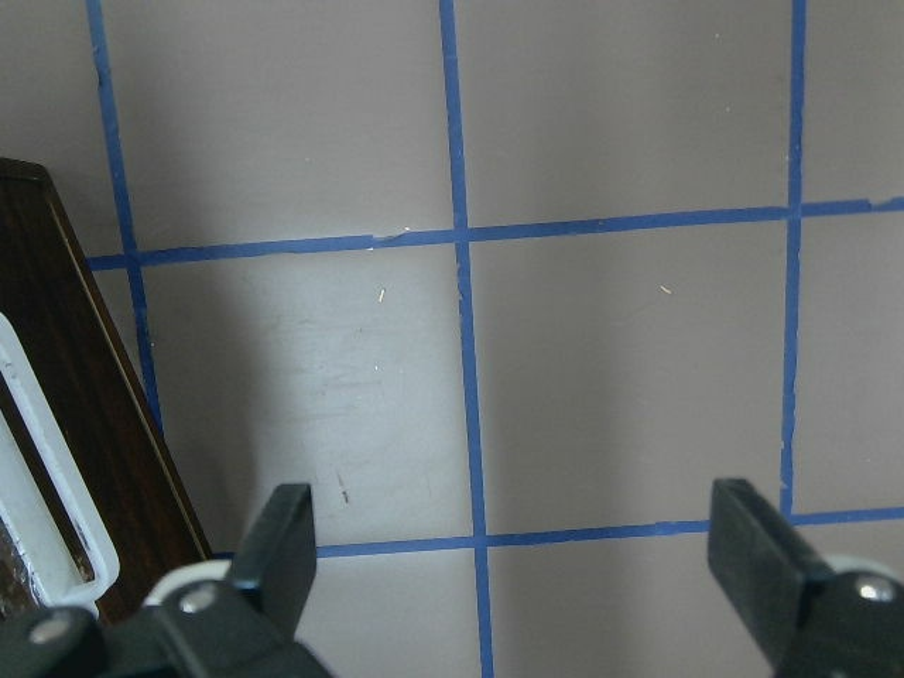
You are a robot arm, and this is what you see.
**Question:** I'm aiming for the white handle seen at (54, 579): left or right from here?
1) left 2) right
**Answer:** 1

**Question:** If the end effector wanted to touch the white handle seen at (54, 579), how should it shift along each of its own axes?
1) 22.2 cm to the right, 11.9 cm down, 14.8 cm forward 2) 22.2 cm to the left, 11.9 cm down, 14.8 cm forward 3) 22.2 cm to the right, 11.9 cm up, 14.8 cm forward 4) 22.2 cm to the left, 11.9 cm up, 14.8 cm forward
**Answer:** 2

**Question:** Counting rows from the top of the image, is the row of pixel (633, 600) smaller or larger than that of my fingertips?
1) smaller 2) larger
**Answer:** 2

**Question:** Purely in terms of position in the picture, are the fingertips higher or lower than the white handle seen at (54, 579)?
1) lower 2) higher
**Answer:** 2

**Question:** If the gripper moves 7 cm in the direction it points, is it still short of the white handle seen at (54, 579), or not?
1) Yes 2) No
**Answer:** 1

